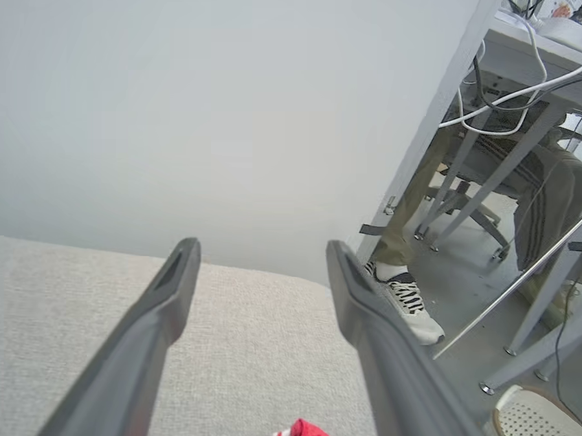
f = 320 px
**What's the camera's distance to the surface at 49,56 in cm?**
40.4

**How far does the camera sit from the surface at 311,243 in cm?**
62.1

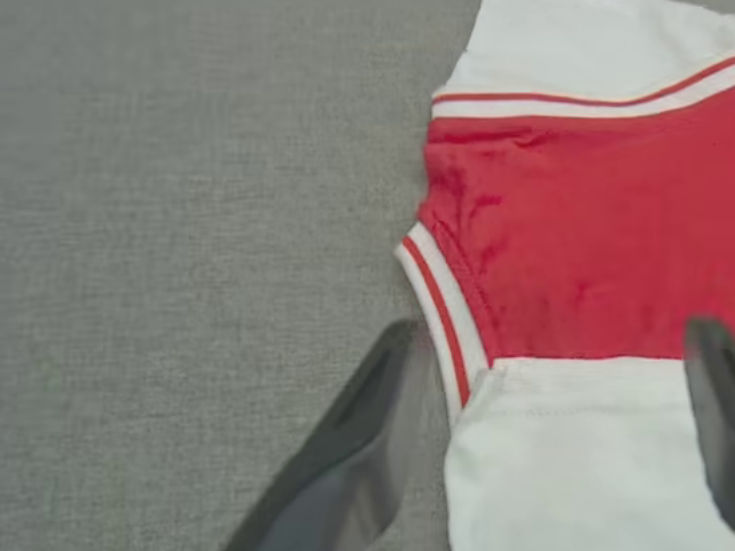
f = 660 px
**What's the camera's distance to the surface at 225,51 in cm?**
31.4

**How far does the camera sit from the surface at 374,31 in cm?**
31.9

